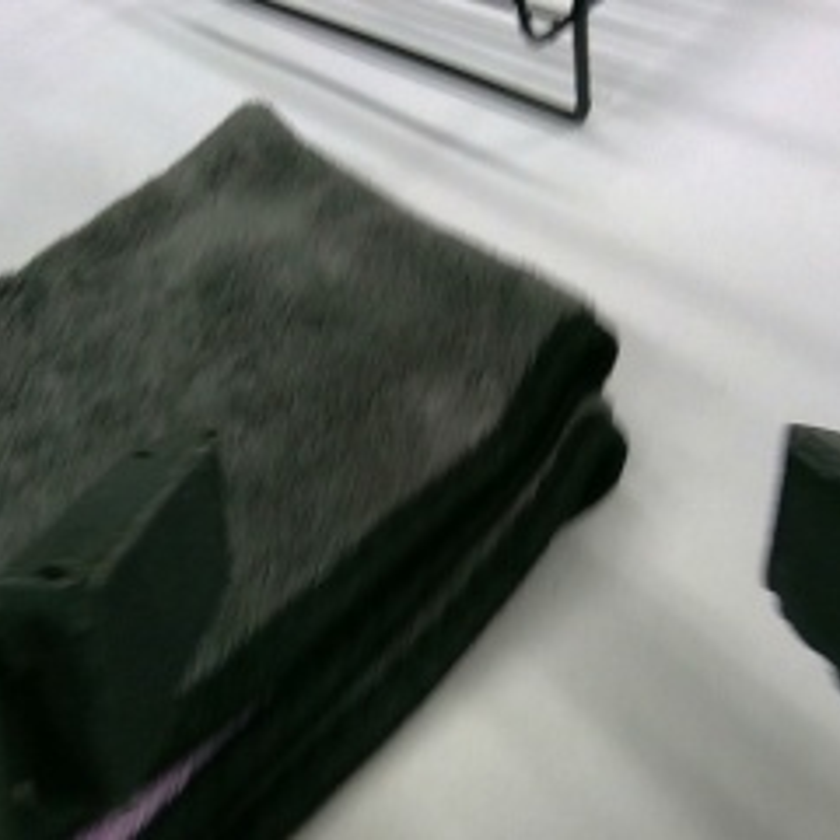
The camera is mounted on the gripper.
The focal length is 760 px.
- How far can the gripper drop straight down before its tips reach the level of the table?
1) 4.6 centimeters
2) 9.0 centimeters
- 1) 4.6 centimeters
